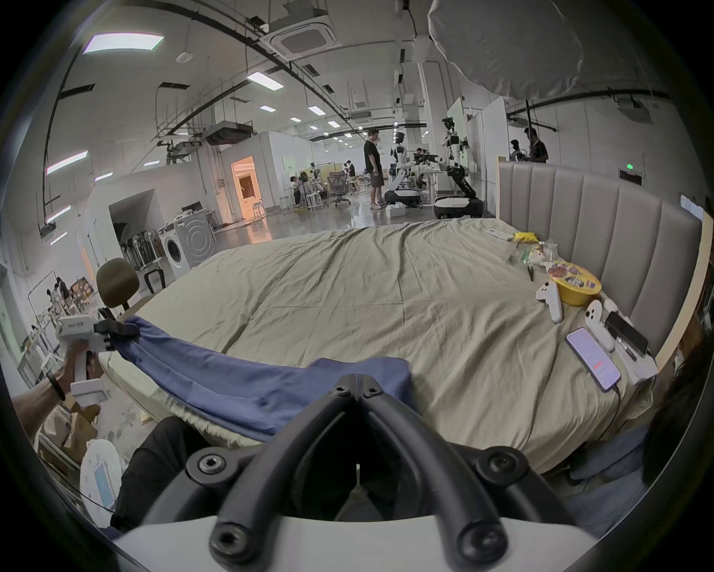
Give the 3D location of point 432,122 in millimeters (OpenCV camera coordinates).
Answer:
(2011, -4349, 4292)

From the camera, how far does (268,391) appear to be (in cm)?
31.6

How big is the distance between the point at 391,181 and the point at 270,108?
5.734 m

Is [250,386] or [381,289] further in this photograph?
[381,289]

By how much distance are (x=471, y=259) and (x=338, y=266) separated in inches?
18.45

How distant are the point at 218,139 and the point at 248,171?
1735 mm

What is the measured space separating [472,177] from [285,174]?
6.037m

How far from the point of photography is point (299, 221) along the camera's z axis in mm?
4575

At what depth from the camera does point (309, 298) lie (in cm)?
58.8

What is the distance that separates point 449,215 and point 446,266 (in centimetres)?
236.9

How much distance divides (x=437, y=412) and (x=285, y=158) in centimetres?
814.2

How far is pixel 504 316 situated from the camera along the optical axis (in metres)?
0.398

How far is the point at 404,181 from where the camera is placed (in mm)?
3975

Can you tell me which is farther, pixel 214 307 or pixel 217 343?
pixel 214 307

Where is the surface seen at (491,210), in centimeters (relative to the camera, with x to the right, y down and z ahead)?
(211.9, -118.4, 276.5)

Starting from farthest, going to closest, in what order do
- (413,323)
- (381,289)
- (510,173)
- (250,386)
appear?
(510,173) → (381,289) → (413,323) → (250,386)

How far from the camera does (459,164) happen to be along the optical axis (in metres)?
2.240

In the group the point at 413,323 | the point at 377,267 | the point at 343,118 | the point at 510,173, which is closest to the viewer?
the point at 413,323

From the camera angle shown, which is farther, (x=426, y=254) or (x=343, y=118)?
(x=343, y=118)

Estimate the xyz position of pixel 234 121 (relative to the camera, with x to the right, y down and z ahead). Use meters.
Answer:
(-4.180, -5.624, 4.934)

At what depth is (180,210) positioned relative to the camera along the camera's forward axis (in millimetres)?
5273

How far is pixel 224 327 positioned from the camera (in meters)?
0.506

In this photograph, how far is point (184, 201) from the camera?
5.337 meters
